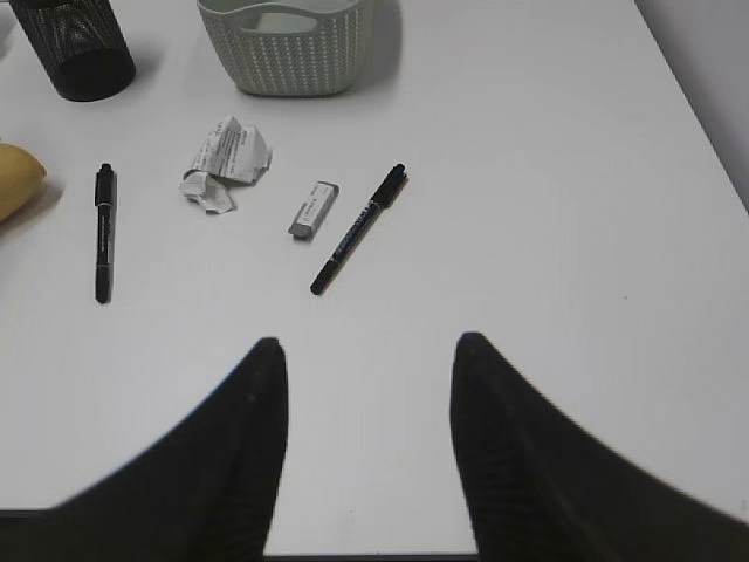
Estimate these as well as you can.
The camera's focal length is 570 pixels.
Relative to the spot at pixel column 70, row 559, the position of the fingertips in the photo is higher.
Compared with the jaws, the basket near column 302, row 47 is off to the left.
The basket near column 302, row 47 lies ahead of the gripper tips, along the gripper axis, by 41.5 centimeters.
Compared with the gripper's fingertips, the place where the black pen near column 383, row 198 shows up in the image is higher.
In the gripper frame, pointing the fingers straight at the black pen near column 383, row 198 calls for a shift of 1.5 centimeters to the right and 6.8 centimeters down.
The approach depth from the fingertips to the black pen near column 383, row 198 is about 32.6 centimeters.
